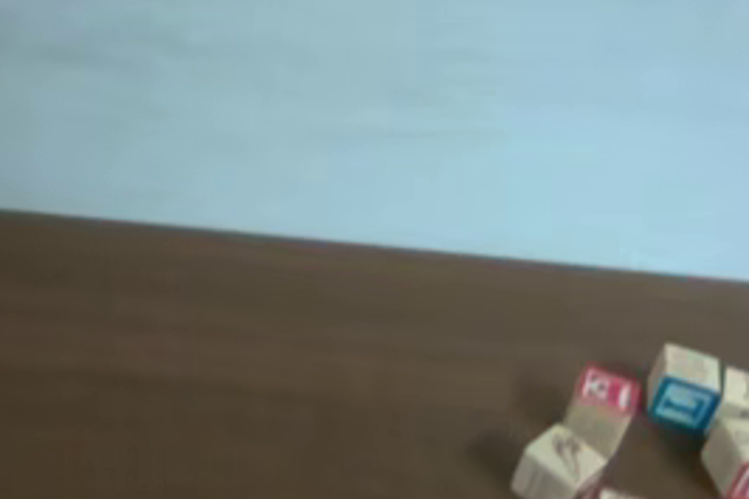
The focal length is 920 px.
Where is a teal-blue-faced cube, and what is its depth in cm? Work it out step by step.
Location: (682, 376)
Edges: (674, 425), (694, 352)
Apparent span = √((694 - 674)² + (425 - 352)²) = 76 px
Physical span ≈ 4.3 cm
Distance from the camera = focal length · physical span / apparent span = 920 · 4.3 / 76 = 52.1 cm
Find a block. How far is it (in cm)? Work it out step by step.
Location: (558, 466)
Edges: (525, 448), (590, 498)
Apparent span = √((590 - 525)² + (498 - 448)²) = 82 px
Physical span ≈ 3.8 cm
Distance from the camera = focal length · physical span / apparent span = 920 · 3.8 / 82 = 42.6 cm
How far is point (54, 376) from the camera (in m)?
0.500
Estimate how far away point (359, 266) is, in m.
0.614
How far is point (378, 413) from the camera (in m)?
0.501
